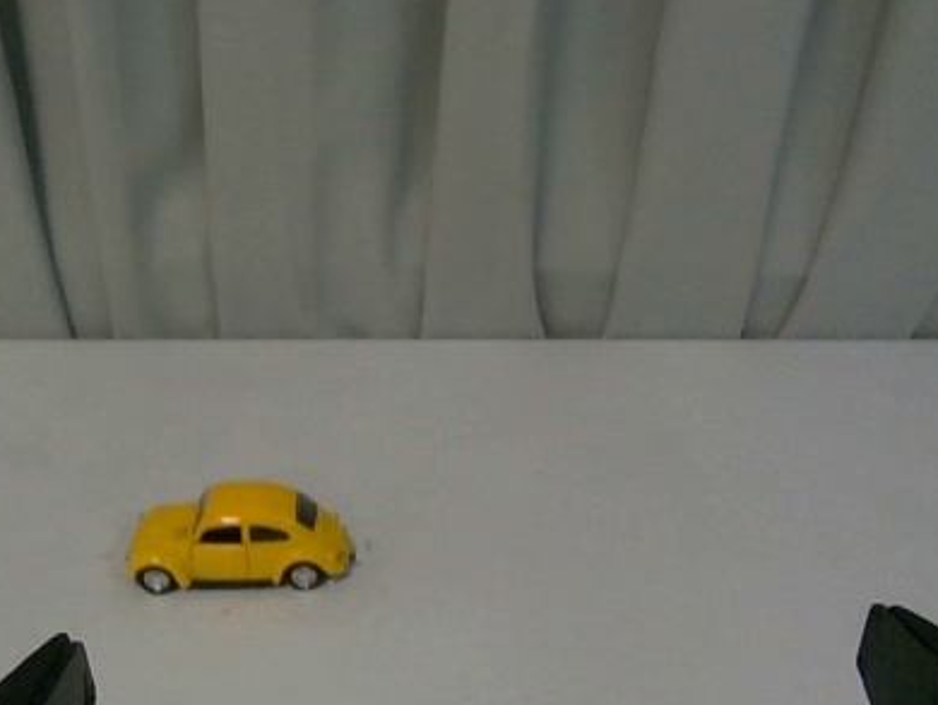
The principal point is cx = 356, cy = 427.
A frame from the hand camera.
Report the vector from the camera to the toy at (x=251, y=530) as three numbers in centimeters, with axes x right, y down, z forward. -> (-5.0, 4.9, 45.8)
